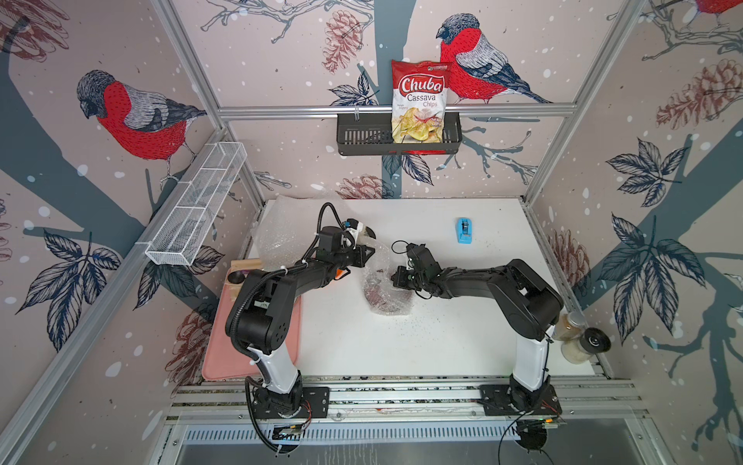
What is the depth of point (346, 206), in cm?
120.7
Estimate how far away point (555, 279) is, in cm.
100.7
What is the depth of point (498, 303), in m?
0.54
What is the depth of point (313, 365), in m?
0.83
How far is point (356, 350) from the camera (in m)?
0.84
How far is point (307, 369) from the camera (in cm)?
81.3
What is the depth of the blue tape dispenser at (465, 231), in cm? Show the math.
Endpoints: (465, 217), (465, 245)
True span ≈ 11.2 cm
Apparent span = 245 - 217 = 28 px
Focal length ≈ 280 px
Distance = focal length * true span / apparent span = 280 * 11.2 / 28 = 112.0 cm
